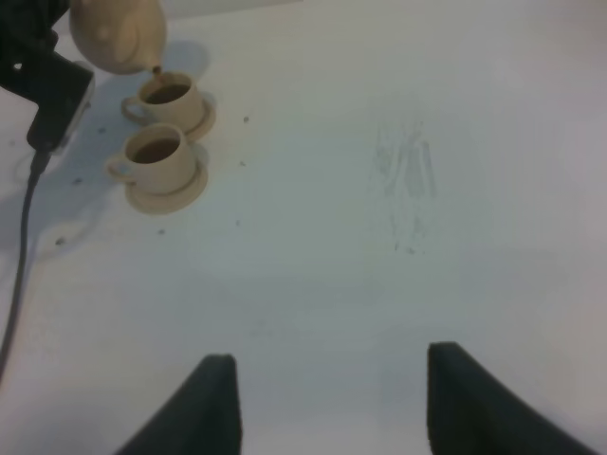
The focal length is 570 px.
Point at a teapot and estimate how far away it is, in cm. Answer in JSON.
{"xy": [118, 34], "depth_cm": 48.6}
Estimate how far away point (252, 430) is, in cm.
37.9
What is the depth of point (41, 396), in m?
0.42
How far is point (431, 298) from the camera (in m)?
0.43
